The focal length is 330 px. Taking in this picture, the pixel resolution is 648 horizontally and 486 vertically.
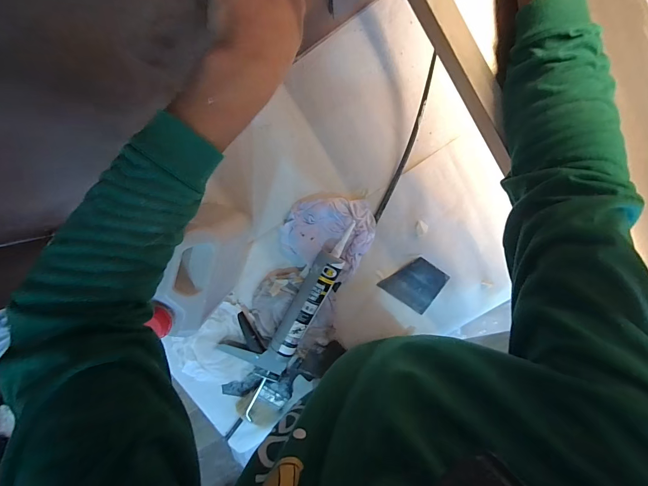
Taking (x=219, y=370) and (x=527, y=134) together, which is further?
(x=219, y=370)

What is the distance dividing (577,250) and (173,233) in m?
0.331

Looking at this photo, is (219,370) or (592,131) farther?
(219,370)

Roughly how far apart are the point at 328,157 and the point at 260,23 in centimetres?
36.6

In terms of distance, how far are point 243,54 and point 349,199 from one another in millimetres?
397

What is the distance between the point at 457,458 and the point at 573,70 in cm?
35.3

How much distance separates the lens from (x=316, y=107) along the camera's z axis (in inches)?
23.92

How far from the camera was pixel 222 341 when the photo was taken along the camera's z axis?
0.670 metres

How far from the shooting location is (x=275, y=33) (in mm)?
269

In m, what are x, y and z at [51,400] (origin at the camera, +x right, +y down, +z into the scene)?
(-0.173, 0.099, 0.207)

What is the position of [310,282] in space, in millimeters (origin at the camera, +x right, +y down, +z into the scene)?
(-25, 74, 617)

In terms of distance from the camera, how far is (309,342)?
659 mm

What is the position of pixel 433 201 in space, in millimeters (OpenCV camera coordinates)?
(212, -81, 635)

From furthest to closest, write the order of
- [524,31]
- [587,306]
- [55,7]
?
[524,31] → [55,7] → [587,306]

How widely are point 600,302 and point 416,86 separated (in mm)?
484

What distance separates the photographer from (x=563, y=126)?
31.4 cm

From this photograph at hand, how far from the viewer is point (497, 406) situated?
9.50 inches

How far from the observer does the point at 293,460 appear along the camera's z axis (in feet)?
0.912

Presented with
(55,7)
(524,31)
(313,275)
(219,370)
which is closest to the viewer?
(55,7)

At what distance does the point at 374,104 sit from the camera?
1.991 feet

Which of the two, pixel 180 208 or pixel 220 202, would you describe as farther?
pixel 220 202

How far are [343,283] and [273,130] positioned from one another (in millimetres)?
322

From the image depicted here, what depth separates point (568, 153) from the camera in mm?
314
